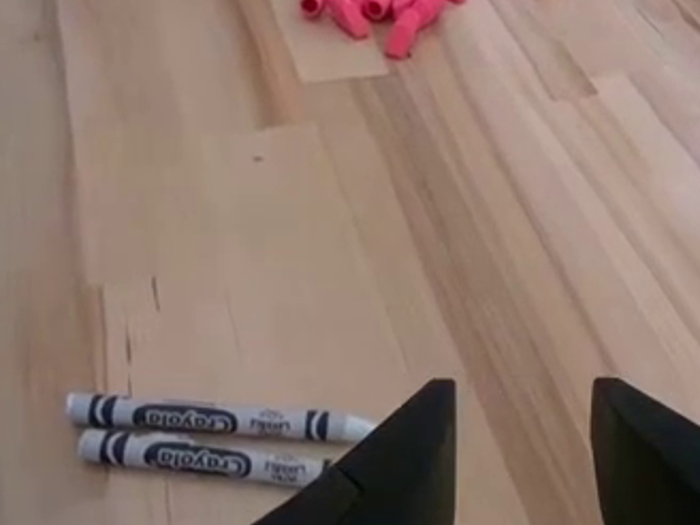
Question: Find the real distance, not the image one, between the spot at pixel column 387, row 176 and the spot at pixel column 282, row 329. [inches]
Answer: Best guess: 3.3 in.

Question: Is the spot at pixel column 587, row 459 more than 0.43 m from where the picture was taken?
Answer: Nope.

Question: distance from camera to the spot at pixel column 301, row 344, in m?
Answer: Around 0.232 m.

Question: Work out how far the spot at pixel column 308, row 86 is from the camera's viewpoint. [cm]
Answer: It's roughly 31.5 cm from the lens.

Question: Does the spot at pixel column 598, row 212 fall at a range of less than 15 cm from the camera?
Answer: Nope.

